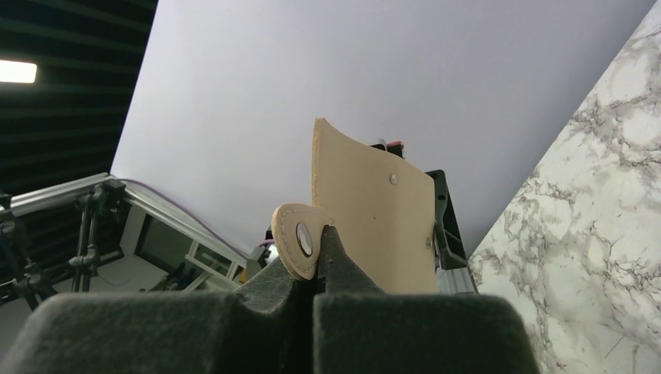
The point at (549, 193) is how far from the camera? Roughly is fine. 56 centimetres
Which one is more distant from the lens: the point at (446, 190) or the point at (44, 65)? the point at (44, 65)
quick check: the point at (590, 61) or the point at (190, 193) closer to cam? the point at (590, 61)
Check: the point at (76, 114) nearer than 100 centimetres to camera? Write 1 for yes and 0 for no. 0
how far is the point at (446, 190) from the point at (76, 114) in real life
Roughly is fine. 285 centimetres
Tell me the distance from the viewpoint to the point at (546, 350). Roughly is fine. 40 centimetres
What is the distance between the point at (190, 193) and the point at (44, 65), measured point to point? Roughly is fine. 189 centimetres
